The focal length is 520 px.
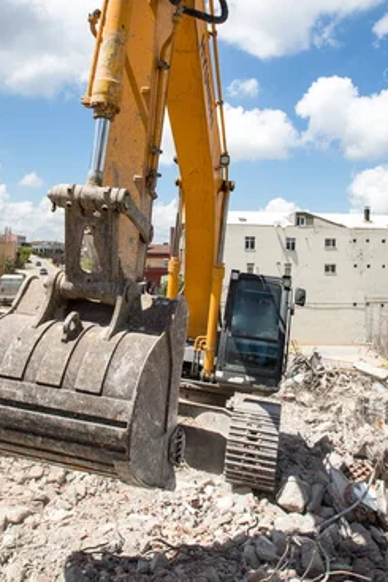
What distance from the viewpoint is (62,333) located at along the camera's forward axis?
10.1ft

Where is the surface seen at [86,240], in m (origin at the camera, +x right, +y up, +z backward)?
(-0.66, 0.32, -3.20)

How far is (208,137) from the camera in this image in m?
5.71

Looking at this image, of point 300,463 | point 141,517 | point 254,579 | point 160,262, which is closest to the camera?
point 254,579

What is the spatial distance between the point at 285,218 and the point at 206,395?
28.7 meters

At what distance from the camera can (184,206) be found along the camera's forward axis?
6.41m

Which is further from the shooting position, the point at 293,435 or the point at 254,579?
the point at 293,435

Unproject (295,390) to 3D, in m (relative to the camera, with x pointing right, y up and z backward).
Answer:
(2.55, -2.46, -13.44)

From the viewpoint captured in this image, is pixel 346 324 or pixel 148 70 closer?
pixel 148 70

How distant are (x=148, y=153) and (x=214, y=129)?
2.70 metres

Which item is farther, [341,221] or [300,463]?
[341,221]

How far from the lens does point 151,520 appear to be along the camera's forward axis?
5233 mm

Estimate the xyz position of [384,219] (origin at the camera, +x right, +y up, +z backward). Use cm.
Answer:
(1360, 514, -3682)

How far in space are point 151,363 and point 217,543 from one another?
9.37 feet

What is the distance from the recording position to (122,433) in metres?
2.72

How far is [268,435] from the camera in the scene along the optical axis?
5.49m

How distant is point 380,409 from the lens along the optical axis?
10217 mm

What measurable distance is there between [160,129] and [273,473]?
3.55 meters

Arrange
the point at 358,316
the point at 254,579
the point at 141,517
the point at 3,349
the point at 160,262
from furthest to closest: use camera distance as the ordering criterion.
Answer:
the point at 160,262 → the point at 358,316 → the point at 141,517 → the point at 254,579 → the point at 3,349

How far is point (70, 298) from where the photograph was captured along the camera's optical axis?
3.34 metres

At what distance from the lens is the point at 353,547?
543 cm

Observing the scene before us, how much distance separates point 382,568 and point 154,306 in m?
3.86

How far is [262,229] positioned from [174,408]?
94.6 feet
